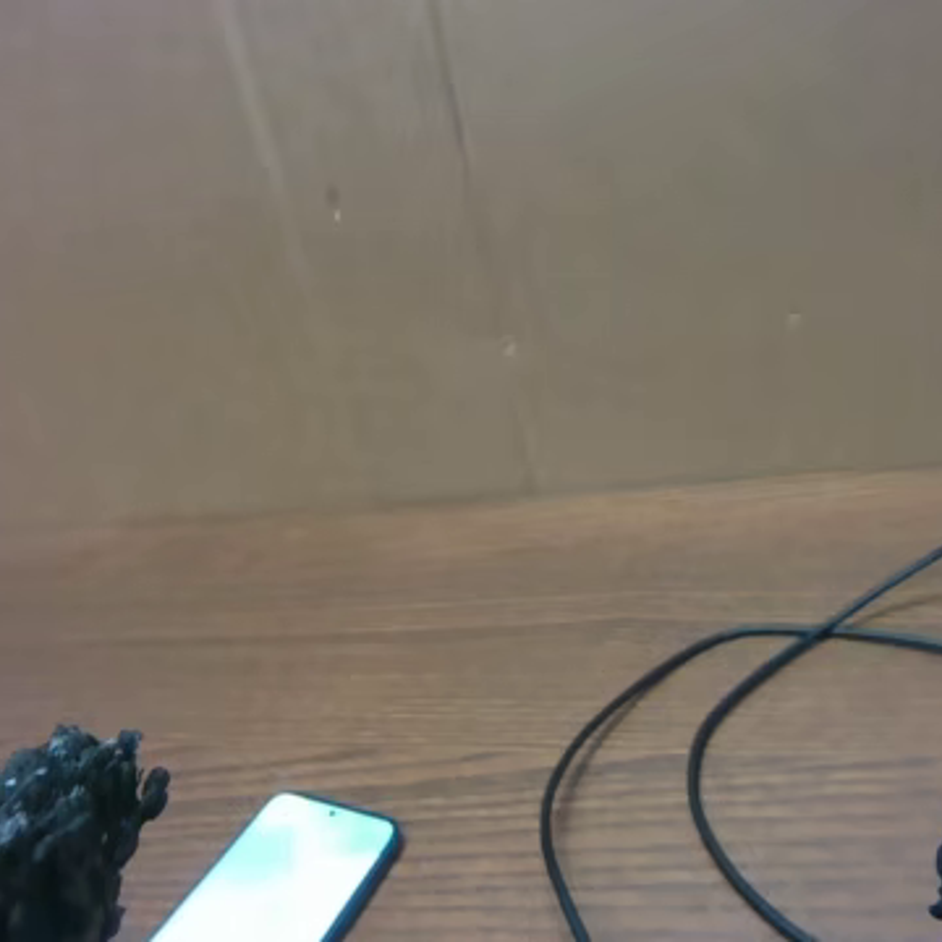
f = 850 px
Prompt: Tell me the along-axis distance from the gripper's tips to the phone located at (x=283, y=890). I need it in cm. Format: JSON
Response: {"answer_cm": 17.3}

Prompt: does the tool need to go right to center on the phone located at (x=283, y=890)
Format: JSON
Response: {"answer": false}

